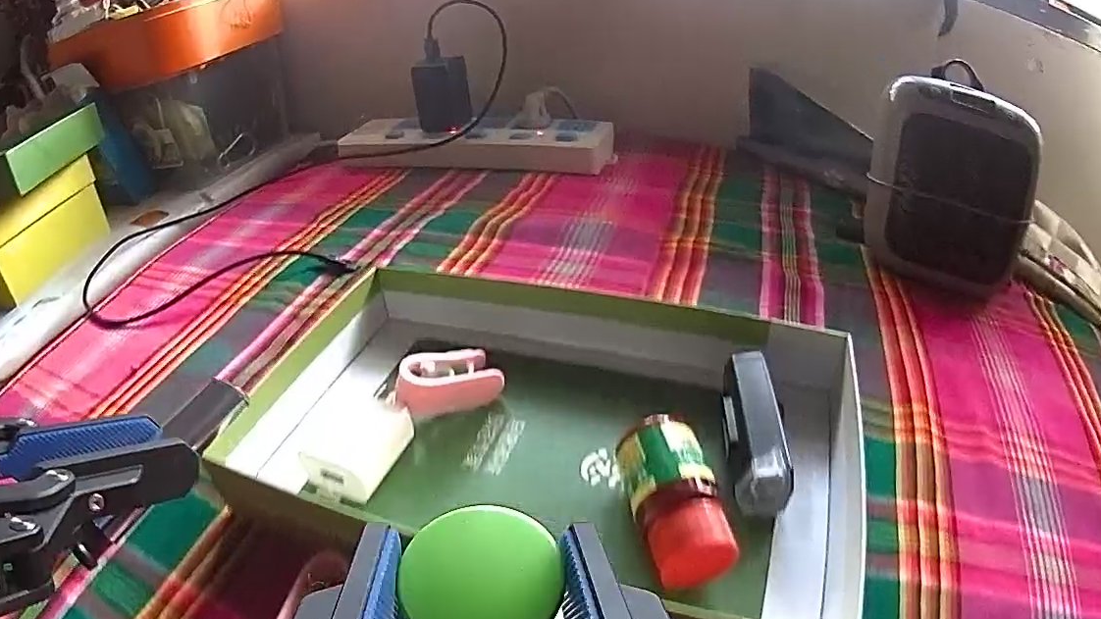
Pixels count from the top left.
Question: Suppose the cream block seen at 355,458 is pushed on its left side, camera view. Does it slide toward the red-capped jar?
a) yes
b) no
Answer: a)

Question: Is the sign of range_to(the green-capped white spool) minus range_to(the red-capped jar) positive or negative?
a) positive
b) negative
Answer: b)

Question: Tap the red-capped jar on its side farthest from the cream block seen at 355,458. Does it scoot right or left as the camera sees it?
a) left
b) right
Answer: a)

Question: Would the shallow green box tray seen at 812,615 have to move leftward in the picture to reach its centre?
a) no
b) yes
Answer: b)

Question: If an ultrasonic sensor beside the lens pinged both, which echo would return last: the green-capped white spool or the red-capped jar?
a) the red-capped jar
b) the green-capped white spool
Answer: a)

